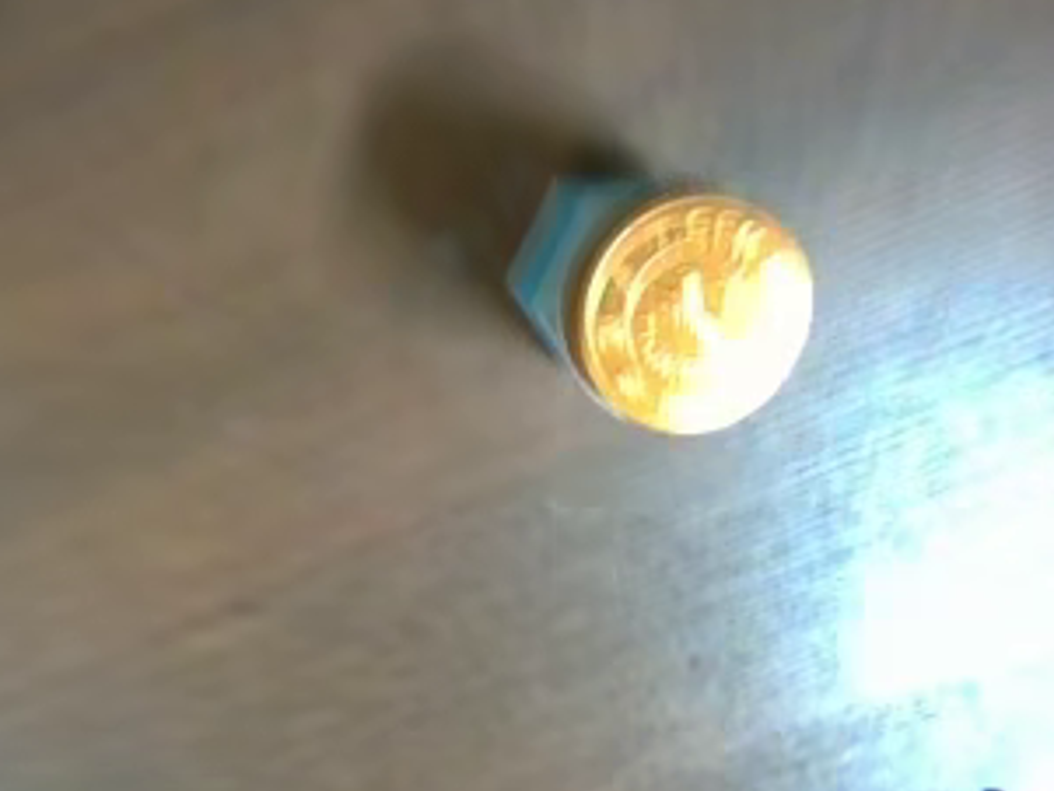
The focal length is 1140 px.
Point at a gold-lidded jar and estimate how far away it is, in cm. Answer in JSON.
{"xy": [656, 285], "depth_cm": 18.0}
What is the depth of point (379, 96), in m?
0.217
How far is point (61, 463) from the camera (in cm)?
23.6
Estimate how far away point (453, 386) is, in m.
0.236
